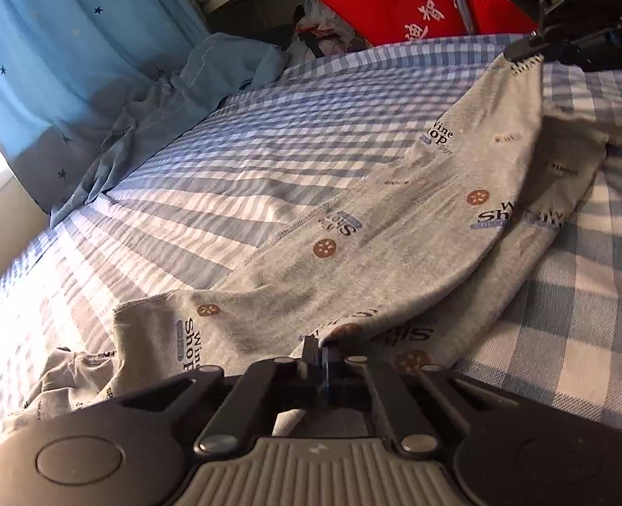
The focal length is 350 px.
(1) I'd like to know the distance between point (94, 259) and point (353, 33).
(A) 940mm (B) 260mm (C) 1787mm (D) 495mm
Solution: (A) 940mm
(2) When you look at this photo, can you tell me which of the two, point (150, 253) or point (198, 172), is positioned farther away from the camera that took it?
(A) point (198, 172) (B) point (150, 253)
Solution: (A) point (198, 172)
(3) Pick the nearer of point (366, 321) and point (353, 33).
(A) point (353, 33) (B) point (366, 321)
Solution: (B) point (366, 321)
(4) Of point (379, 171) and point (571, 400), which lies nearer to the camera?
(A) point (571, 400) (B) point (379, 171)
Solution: (A) point (571, 400)
